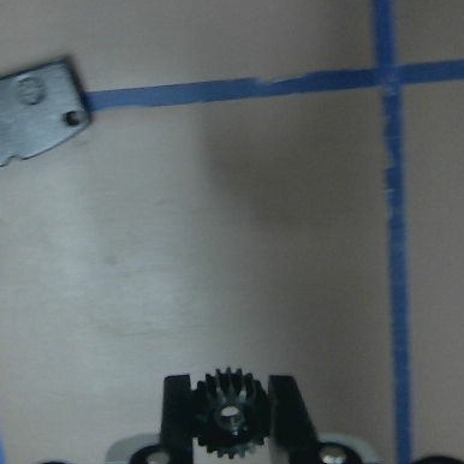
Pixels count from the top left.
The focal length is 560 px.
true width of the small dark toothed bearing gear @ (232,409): 0.019 m.
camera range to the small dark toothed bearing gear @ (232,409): 0.141 m.
